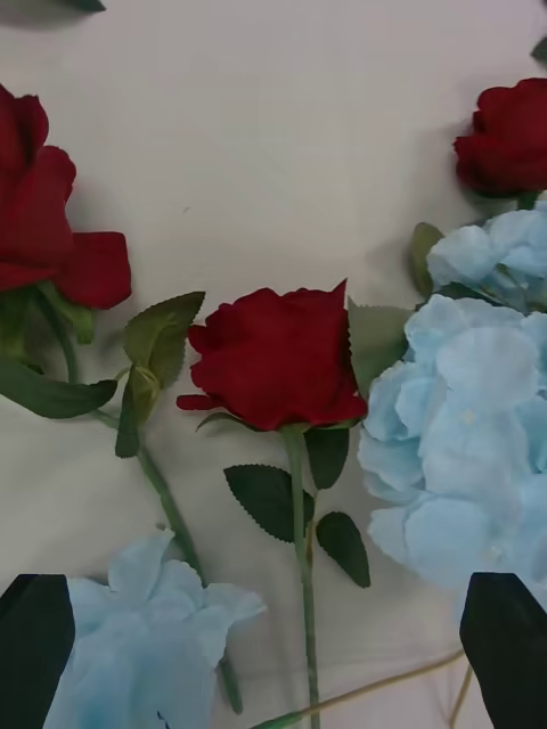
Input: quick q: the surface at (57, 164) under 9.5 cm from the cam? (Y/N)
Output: N
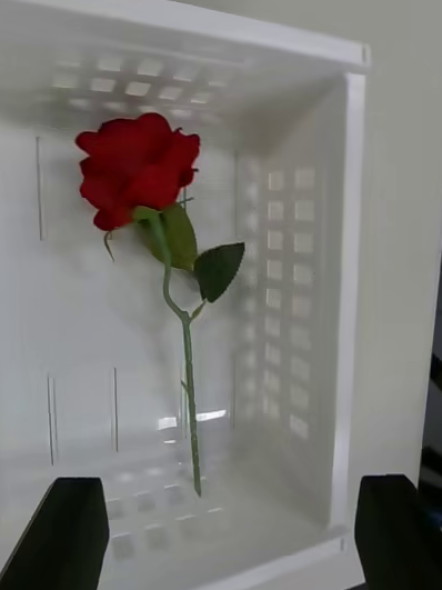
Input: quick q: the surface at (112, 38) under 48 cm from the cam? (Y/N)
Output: Y
